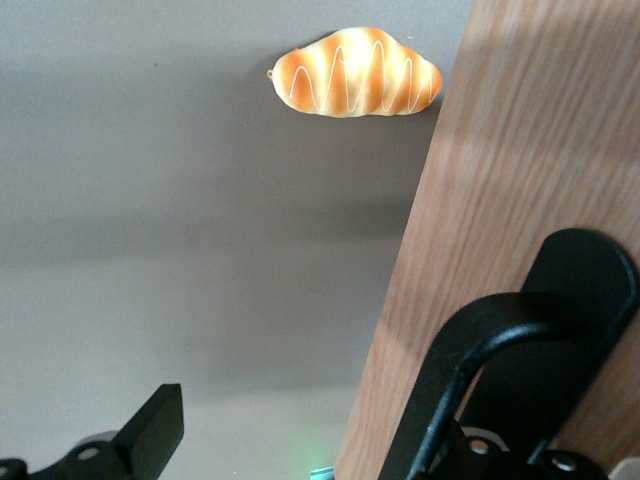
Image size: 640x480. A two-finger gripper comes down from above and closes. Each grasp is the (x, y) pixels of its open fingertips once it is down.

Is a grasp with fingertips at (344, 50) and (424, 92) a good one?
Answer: No

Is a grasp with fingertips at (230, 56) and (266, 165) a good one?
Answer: No

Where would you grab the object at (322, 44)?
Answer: [[355, 126], [360, 11]]

